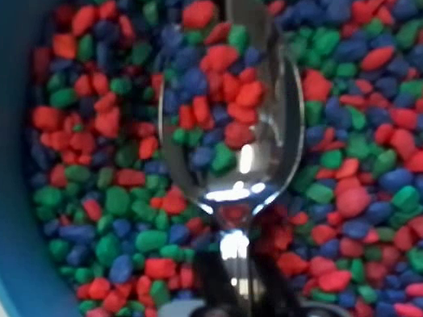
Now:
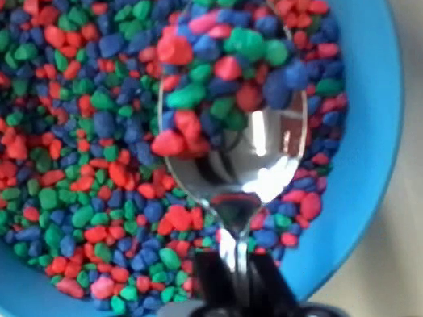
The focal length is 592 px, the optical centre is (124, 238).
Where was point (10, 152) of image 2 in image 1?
[98, 123]
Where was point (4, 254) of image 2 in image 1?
[35, 247]
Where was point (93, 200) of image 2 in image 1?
[173, 228]
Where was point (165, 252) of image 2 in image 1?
out of view
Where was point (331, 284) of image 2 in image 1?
out of view
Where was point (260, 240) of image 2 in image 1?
out of view
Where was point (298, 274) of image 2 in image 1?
out of view
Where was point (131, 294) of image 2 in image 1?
out of view
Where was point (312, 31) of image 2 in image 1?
out of view
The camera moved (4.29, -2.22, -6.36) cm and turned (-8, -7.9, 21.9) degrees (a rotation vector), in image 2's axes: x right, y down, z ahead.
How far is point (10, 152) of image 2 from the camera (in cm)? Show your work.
In image 1: (98, 123)
Lens distortion: small
With the camera's turn undone = (98, 123) rotated by (8, 7.9, -21.9) degrees = (120, 40)
Parallax in y = 40 − 152 = -112 px
Pixels from centre = 40 − 238 = -198 px
Depth = (focal length × move down − pixels from centre × move ahead) / parallax = (592 × (-2.22) − (-198) × (-6.36)) / (-112) = (-1314.24 − 1259.28) / (-112) = -2573.52 / (-112) = 23.0 cm
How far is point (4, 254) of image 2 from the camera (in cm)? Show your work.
In image 1: (35, 247)
Lens distortion: small
With the camera's turn undone = (35, 247) rotated by (8, 7.9, -21.9) degrees = (109, 183)
Parallax in x = 109 − 4 = 105 px
Pixels from centre = 109 − 124 = -15 px
Depth = (focal length × move right − pixels from centre × move ahead) / parallax = (592 × 4.29 − (-15) × (-6.36)) / 105 = (2539.68 − 95.4) / 105 = 2444.28 / 105 = 23.3 cm
